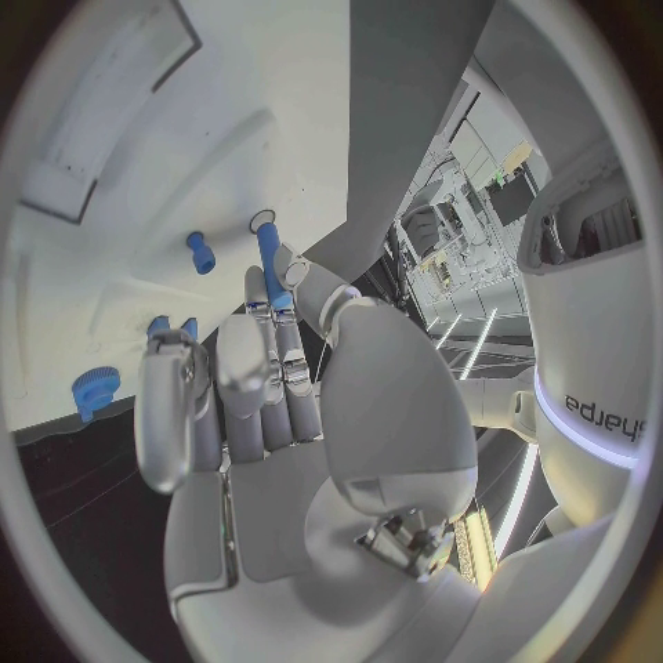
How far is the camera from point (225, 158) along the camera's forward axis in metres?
0.07

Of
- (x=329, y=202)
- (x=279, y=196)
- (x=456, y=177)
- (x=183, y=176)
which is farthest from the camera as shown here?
(x=456, y=177)

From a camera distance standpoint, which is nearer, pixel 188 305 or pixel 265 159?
pixel 265 159

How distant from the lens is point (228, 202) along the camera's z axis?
9.7cm

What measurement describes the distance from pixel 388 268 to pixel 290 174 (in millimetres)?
684

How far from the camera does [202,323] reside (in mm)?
199

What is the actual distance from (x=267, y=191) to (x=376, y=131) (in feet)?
0.33

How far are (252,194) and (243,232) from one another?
0.03 meters

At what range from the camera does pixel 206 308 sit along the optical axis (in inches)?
7.00

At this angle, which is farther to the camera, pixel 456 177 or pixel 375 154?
pixel 456 177

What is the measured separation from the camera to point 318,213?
176mm

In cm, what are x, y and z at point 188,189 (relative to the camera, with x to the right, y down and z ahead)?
(-7.1, -5.9, 7.1)

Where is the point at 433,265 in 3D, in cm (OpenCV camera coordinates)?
(198.4, -95.3, 301.2)

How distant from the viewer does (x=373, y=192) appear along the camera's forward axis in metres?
0.21

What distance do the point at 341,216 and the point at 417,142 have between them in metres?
0.12

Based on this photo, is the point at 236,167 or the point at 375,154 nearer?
the point at 236,167

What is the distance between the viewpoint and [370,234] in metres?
0.34

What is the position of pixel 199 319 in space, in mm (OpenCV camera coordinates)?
(-143, -10, 185)

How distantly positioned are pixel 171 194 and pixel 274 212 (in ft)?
0.26

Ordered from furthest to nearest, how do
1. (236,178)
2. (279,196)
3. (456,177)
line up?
(456,177), (279,196), (236,178)

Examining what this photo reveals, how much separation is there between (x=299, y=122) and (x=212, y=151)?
50 millimetres

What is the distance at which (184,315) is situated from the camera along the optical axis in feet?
0.51

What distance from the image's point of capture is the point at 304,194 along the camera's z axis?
13.8 cm
